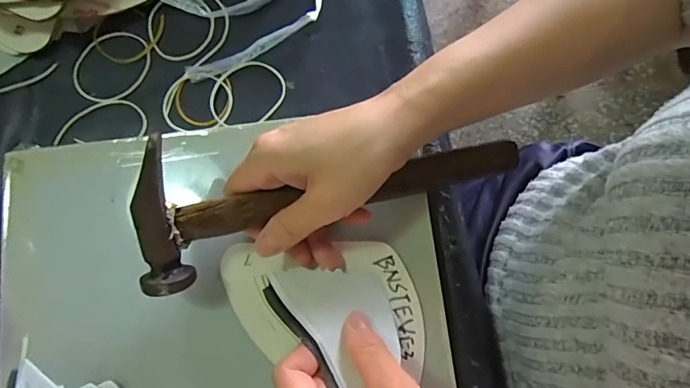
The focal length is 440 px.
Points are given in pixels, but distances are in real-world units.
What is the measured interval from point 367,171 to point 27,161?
0.25m

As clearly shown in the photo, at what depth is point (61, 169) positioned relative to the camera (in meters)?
0.31

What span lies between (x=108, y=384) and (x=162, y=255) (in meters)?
0.10

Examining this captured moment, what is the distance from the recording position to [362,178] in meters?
0.24

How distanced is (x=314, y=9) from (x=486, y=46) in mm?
151

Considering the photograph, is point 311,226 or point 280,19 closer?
point 311,226

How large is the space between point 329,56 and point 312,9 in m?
0.04

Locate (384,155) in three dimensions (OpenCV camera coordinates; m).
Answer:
(0.021, -0.020, 0.235)

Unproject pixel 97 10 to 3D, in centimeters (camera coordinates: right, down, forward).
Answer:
(-18.8, -13.8, 33.6)

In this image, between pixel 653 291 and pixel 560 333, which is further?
pixel 560 333

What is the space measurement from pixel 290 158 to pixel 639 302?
172 millimetres

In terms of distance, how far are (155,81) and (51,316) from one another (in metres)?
0.18

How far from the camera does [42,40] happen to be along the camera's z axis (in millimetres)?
339

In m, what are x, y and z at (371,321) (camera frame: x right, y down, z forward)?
(0.016, 0.079, 0.276)

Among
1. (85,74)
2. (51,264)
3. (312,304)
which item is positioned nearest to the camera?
(312,304)

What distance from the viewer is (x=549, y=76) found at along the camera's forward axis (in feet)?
0.89

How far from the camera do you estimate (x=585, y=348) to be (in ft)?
0.82

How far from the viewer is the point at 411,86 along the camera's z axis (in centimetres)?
24.2

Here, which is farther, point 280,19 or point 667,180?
point 280,19

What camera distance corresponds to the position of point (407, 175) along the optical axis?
0.934ft

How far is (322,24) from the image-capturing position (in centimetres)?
34.7

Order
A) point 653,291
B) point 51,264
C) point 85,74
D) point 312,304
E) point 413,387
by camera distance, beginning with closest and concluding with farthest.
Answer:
point 653,291
point 413,387
point 312,304
point 51,264
point 85,74

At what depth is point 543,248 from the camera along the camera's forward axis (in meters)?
0.31
